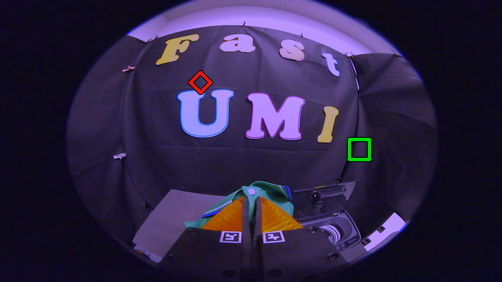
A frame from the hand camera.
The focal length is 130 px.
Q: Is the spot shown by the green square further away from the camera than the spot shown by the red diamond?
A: Yes
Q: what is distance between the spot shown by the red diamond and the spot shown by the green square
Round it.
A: Approx. 1.30 meters
